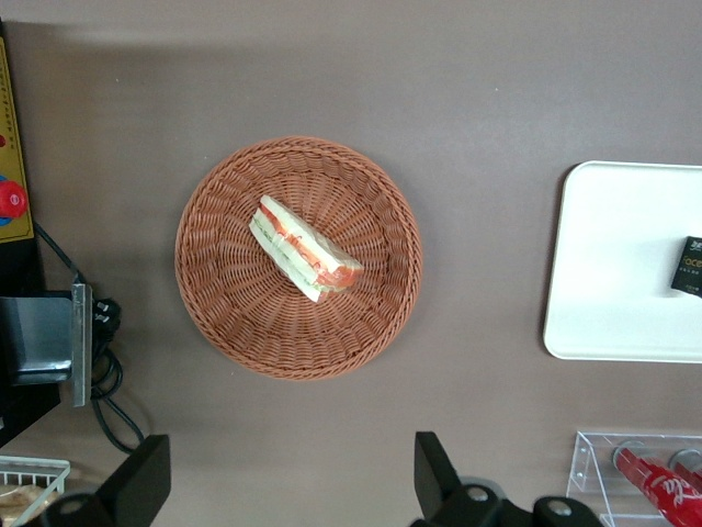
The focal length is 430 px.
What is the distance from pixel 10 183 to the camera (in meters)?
0.494

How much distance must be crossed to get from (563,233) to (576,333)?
0.468 feet

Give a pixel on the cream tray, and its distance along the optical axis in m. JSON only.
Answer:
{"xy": [614, 275], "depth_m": 0.573}

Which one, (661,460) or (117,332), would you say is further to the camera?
(661,460)

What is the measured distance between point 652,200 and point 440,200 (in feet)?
0.917

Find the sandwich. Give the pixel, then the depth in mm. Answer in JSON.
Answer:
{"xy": [305, 251], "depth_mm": 457}

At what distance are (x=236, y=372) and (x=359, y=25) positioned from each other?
0.479 metres

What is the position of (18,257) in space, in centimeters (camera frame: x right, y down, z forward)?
(-41.7, -1.4, 52.5)

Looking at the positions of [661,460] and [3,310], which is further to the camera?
[661,460]

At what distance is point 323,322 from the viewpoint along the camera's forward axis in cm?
57.0

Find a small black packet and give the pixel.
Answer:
(689,268)

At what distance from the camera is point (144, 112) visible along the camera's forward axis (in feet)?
1.737

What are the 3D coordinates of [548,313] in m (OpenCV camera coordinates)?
(0.268, 0.061, 0.582)

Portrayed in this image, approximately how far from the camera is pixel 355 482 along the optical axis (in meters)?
0.630

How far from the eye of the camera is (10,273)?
0.517m

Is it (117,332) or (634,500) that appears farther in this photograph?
(634,500)

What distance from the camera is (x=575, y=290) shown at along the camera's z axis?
57.6 centimetres

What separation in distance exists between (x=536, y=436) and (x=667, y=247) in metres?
0.318

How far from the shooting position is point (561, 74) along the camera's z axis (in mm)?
527

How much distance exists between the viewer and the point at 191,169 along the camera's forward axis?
0.543 metres

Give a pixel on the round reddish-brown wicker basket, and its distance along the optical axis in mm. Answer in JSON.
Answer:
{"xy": [218, 295], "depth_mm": 549}
